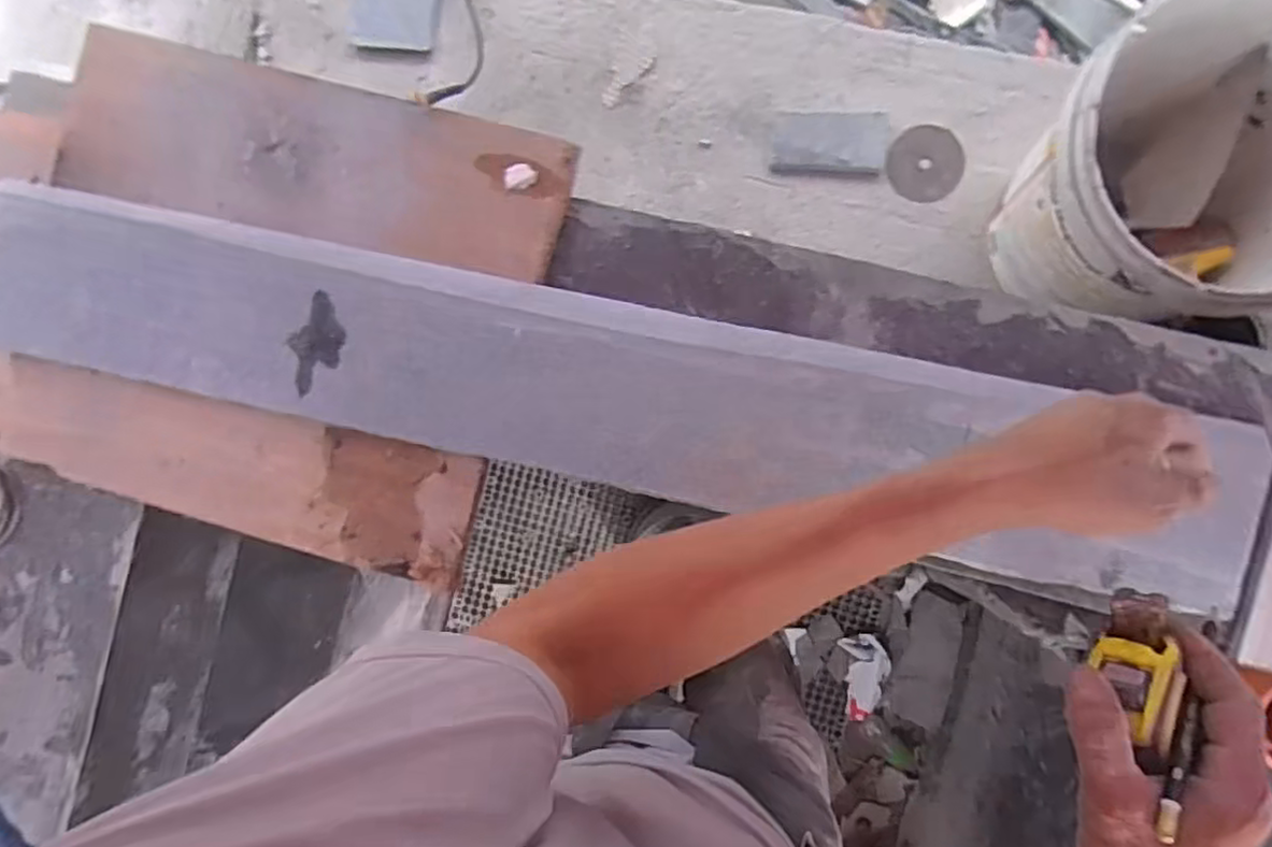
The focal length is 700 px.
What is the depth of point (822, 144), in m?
0.960
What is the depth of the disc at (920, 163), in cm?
95.8
